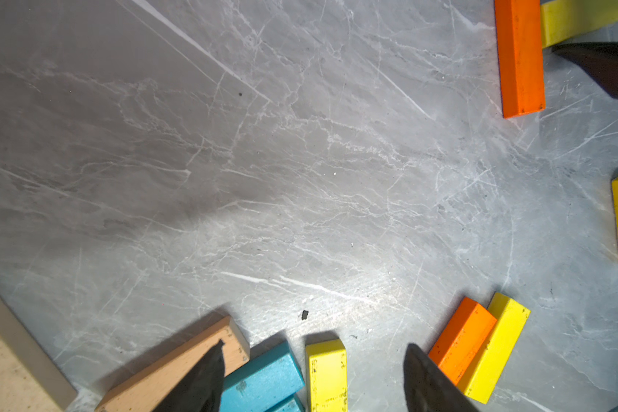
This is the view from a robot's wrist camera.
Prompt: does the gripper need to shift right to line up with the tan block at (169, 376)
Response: no

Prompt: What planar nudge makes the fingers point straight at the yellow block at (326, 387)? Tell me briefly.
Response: Move 0.7 centimeters to the right and 10.0 centimeters down.

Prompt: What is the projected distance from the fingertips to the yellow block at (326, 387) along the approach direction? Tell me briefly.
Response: The yellow block at (326, 387): 4.9 centimeters.

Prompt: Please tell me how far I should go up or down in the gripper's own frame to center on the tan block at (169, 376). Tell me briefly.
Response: I'd say 6.6 centimeters down.

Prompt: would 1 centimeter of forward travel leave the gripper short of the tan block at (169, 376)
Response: yes

